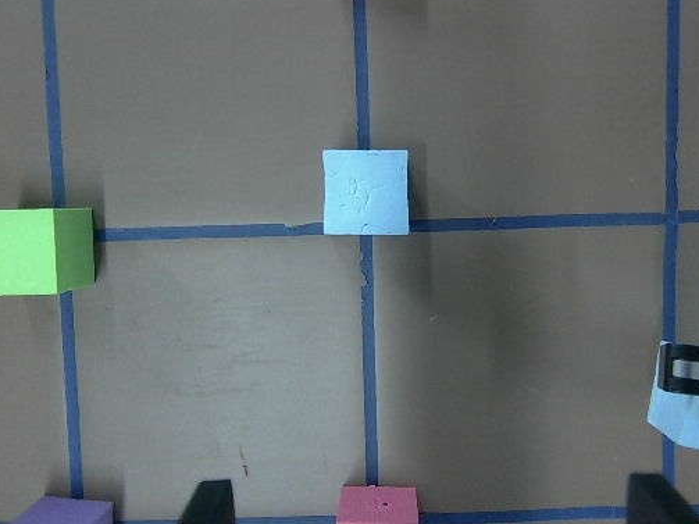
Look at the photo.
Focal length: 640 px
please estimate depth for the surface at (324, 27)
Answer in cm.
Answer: 50 centimeters.
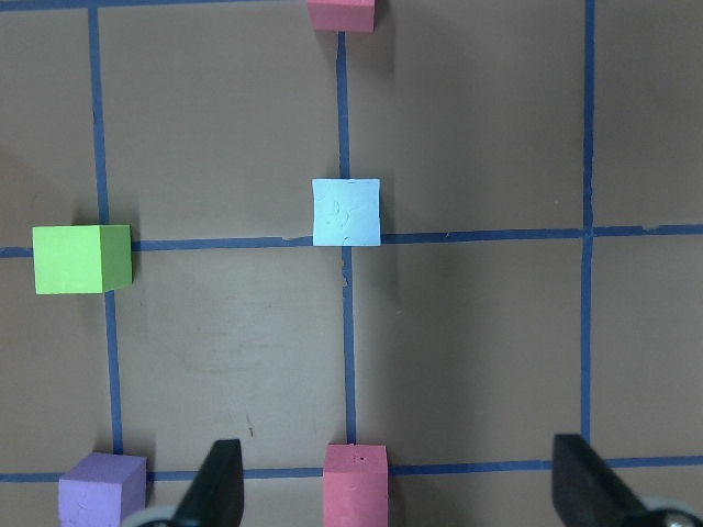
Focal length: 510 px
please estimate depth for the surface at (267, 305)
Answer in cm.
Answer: 51 centimeters.
